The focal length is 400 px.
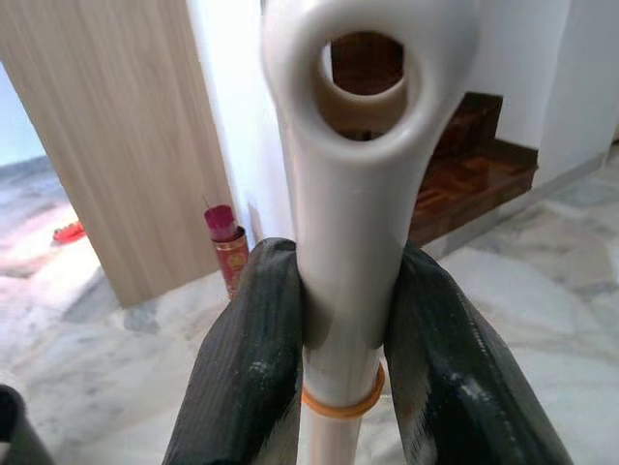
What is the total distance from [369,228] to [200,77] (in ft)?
3.745

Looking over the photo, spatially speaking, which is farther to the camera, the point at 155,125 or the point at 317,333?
the point at 155,125

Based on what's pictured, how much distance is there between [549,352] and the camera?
938mm

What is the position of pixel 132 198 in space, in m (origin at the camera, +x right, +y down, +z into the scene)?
(-0.521, -0.098, 1.112)

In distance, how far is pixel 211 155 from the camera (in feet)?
3.883

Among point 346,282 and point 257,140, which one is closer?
point 346,282

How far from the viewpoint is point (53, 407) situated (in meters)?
0.951

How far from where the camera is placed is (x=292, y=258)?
0.254 ft

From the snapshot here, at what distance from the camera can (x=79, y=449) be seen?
33.47 inches

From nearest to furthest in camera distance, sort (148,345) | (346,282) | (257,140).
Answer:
(346,282)
(257,140)
(148,345)

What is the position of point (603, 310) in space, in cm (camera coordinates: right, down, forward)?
(75.8, 20.5, 103.6)

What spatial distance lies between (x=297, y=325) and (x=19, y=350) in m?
1.416

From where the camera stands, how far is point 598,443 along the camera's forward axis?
0.775 metres

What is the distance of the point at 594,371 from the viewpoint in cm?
88.6

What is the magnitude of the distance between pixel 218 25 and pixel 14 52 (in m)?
0.454

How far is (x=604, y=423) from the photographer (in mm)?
799

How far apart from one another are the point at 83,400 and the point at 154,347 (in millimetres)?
202

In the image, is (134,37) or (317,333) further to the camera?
(134,37)

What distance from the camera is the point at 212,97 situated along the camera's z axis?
1.075 m

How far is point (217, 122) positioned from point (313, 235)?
1.141 m

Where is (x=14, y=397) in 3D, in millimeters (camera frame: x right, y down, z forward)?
(-518, 283, 673)

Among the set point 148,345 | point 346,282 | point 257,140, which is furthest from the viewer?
point 148,345

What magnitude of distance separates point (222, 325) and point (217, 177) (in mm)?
1207
